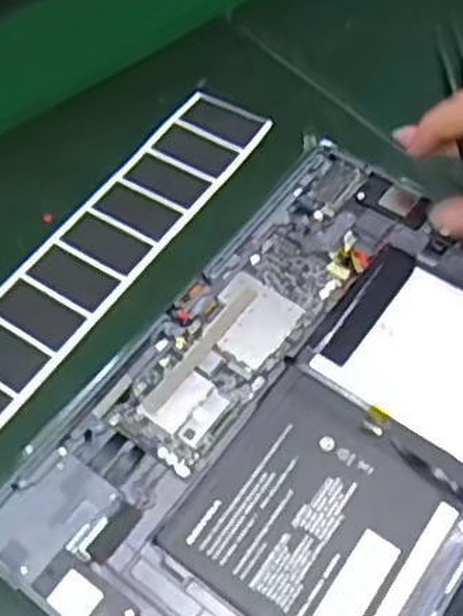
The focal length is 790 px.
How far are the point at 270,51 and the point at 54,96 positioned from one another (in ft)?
0.472

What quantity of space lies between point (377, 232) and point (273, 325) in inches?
2.88

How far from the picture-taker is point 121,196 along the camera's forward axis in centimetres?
45.0

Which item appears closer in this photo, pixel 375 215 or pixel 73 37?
pixel 375 215

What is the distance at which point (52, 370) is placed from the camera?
1.287 ft

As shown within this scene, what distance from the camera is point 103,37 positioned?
532mm

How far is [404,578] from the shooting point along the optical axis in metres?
0.301

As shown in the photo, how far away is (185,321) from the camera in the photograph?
1.209ft

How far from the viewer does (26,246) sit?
436 millimetres

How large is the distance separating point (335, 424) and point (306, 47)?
276 millimetres

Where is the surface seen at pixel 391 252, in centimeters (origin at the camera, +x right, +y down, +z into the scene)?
(7.7, -2.7, 38.0)

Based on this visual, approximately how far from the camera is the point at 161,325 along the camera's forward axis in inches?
14.48

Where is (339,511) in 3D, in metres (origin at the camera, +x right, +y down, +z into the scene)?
(0.043, 0.080, 0.316)

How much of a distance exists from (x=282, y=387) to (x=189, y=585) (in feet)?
0.293

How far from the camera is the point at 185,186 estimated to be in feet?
1.471

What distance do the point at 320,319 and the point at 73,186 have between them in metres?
0.177

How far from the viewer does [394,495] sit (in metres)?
0.318

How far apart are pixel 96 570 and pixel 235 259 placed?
15.4 centimetres

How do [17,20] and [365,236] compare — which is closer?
[365,236]

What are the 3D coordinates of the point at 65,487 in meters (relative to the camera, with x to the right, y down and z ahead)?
(-0.068, 0.073, 0.331)

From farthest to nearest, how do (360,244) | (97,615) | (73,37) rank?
(73,37) → (360,244) → (97,615)

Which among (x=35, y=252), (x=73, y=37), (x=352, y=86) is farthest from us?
(x=73, y=37)

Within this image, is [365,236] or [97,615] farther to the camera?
[365,236]
